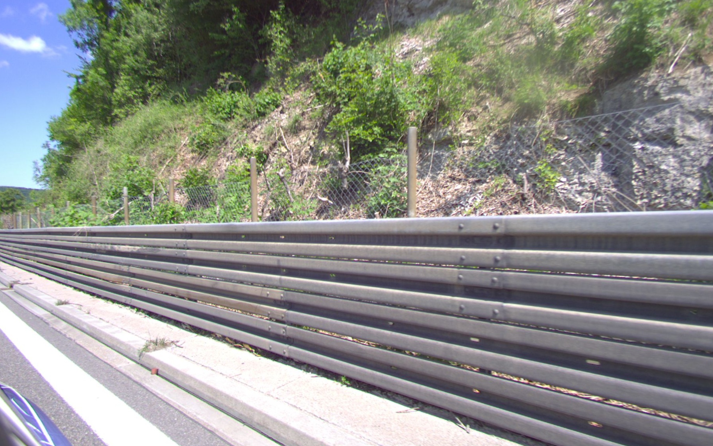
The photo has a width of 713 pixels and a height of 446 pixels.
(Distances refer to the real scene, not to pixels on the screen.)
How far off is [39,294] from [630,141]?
11009mm

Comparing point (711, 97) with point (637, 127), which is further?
point (637, 127)

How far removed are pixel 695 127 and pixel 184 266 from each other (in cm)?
600

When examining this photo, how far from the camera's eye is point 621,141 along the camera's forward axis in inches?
189

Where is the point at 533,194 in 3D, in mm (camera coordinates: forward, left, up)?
(5242, -2341, 370)

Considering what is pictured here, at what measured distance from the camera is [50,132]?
3951cm

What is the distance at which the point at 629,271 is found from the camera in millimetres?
1952

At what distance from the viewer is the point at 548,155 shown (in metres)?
5.26

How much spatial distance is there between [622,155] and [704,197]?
0.89 metres

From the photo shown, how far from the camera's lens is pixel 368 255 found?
293 centimetres

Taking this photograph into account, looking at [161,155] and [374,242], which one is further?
[161,155]

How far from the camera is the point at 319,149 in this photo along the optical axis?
8517 mm

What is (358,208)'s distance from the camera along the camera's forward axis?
6504mm

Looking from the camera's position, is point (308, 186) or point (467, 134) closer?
point (467, 134)

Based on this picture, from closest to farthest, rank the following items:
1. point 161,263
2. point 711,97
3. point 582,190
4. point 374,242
point 374,242 → point 711,97 → point 582,190 → point 161,263

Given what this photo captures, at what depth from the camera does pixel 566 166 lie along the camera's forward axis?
201 inches

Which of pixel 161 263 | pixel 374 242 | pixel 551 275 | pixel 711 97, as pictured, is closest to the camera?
pixel 551 275

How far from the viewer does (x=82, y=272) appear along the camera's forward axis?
7.93 m

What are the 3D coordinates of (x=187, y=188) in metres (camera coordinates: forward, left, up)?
(9.91, 4.36, 0.86)

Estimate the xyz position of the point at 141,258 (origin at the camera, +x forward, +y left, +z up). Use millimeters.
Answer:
(5846, 3281, -529)

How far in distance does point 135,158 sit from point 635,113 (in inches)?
626

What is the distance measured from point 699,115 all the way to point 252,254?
489cm

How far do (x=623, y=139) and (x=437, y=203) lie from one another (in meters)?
2.38
